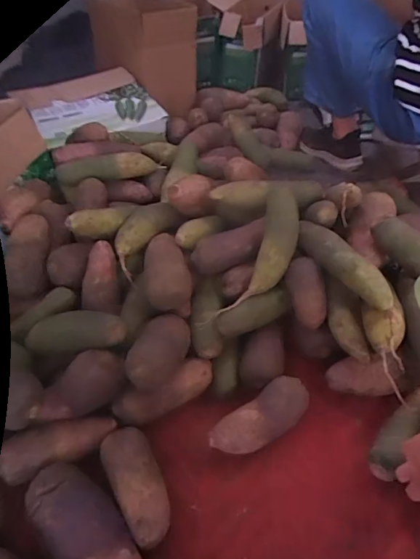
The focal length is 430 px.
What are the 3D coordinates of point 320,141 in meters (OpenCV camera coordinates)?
(0.334, -0.418, 1.312)

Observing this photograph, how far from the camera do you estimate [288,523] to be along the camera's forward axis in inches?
22.12

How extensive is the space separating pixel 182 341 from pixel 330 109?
964 millimetres

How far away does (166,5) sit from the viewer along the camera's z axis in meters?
1.23

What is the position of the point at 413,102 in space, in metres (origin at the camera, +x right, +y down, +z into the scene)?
(0.408, -0.354, 0.866)

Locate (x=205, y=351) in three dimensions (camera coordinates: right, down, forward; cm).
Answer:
(-0.8, 11.6, 69.9)

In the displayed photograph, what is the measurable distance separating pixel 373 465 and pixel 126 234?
0.53 m

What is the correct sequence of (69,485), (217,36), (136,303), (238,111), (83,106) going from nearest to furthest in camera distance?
(69,485) → (136,303) → (83,106) → (238,111) → (217,36)

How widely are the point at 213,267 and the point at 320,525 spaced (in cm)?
41.3

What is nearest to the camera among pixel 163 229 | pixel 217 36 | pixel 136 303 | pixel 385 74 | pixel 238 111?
pixel 136 303

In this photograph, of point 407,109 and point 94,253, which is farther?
point 407,109

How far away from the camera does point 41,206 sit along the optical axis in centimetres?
83.7

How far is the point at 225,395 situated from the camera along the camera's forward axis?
685 mm

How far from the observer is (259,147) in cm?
126.4

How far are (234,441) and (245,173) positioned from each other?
57.5 centimetres

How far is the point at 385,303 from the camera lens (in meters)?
0.63

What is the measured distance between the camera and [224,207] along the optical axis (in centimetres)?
80.4

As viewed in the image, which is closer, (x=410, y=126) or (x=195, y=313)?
(x=195, y=313)

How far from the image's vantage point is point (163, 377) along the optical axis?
61.6cm

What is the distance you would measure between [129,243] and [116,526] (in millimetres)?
431

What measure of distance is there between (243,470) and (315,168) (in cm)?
91.8

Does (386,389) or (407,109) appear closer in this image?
(386,389)

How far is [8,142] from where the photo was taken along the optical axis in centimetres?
91.0
